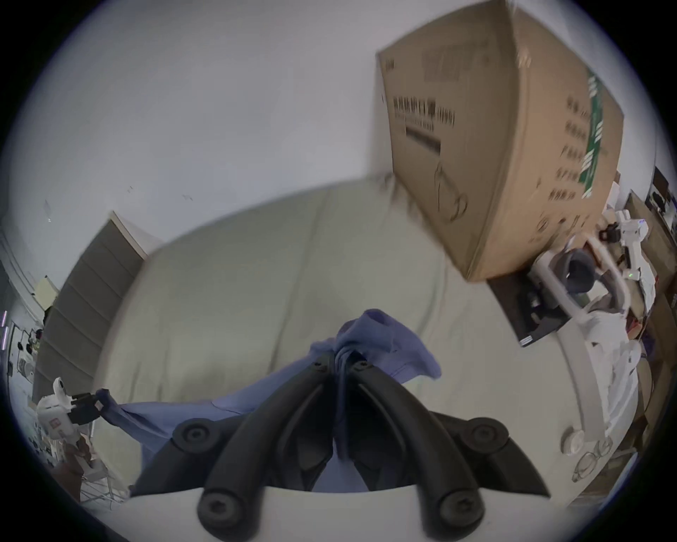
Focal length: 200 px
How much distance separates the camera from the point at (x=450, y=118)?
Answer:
Around 26.4 cm.
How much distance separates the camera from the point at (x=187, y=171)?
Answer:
Around 63.9 cm.
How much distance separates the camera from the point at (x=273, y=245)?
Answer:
Around 57.1 cm.
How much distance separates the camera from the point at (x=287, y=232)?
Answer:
Around 60.2 cm.
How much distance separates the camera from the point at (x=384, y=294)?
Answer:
Around 38.9 cm.
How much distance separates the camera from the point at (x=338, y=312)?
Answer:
Around 38.1 cm.
